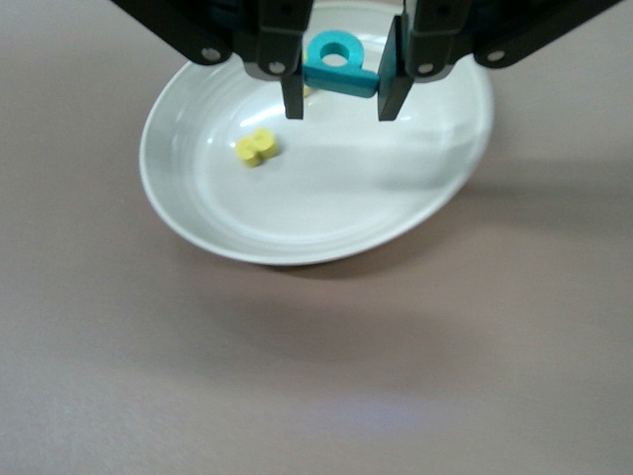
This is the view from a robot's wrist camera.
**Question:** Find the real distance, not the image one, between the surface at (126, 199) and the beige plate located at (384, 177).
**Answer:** 163 millimeters

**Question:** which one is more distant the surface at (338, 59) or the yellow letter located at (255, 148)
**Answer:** the yellow letter located at (255, 148)

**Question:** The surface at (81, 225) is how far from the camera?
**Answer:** 241 millimeters

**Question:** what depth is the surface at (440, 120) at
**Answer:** 217 millimeters

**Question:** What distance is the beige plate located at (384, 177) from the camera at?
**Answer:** 211 millimeters

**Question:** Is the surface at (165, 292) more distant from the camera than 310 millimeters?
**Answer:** no

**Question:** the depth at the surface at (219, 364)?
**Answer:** 182 millimeters

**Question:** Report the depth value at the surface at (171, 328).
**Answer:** 196 millimeters

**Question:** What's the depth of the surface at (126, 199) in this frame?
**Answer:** 244 millimeters

